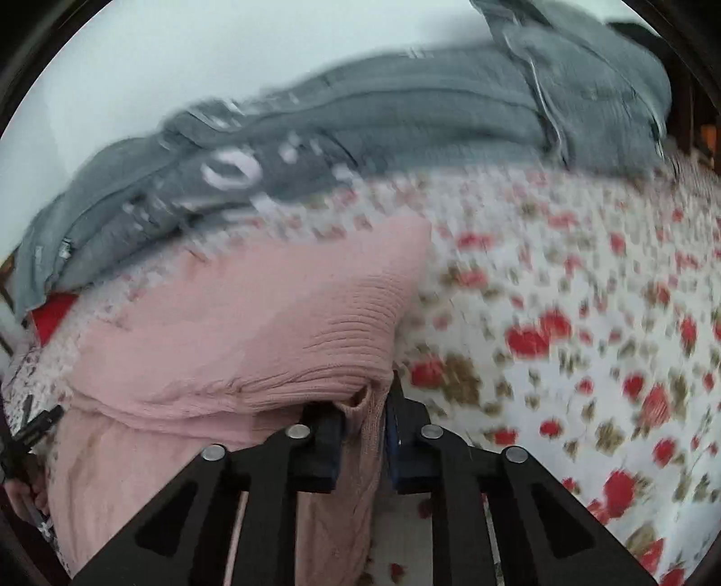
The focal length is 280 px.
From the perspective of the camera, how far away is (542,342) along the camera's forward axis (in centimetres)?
11.7

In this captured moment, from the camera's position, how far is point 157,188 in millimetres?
345

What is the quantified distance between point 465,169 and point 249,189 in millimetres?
294

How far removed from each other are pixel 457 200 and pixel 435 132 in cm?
11.8

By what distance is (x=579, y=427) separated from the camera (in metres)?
0.079

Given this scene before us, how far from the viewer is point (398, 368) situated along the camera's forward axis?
0.134 m

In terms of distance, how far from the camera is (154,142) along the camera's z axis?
0.366 meters

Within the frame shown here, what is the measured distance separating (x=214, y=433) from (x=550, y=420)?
6.04 inches

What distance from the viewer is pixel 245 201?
14.13 inches

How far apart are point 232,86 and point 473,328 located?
0.756 meters

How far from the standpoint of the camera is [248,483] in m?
0.060

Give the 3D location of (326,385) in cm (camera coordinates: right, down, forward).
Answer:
(-1.4, 2.8, 9.6)

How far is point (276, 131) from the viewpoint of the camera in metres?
0.314

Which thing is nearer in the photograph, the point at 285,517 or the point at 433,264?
the point at 285,517

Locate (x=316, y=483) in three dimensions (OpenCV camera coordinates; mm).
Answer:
(-13, 48, 64)

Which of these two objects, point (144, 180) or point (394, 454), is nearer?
point (394, 454)

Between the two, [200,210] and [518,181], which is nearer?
[518,181]

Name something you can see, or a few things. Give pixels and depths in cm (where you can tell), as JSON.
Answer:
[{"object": "small garment", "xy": [252, 325]}, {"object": "floral bedsheet", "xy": [563, 315], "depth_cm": 12.6}]
